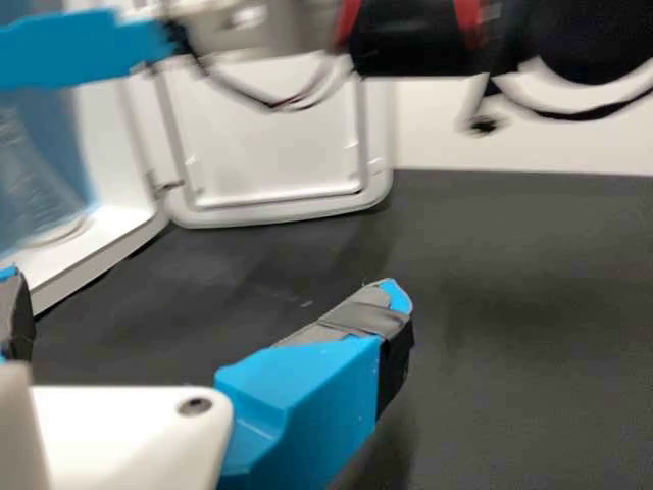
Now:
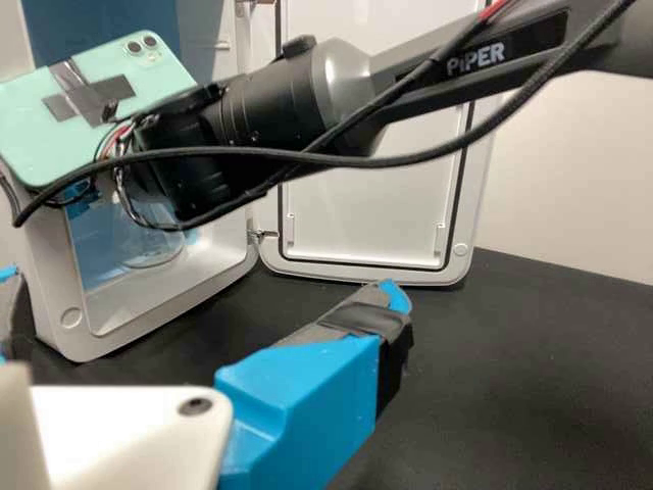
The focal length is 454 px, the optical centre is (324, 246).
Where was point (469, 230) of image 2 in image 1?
[383, 148]
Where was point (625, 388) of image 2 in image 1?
[545, 269]
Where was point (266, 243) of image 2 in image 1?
[171, 196]
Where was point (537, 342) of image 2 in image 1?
[459, 244]
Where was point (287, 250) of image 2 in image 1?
[195, 200]
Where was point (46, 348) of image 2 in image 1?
out of view
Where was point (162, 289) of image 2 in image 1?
[58, 261]
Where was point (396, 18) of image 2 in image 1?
out of view
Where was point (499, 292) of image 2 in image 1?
[423, 205]
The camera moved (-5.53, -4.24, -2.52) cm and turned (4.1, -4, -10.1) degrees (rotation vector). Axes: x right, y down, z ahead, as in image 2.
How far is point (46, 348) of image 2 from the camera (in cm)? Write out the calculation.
In image 1: out of view, so can't triangulate
Estimated depth ≈ 44.5 cm
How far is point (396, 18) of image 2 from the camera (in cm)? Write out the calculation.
In image 1: out of view, so can't triangulate
Estimated depth ≈ 45.5 cm
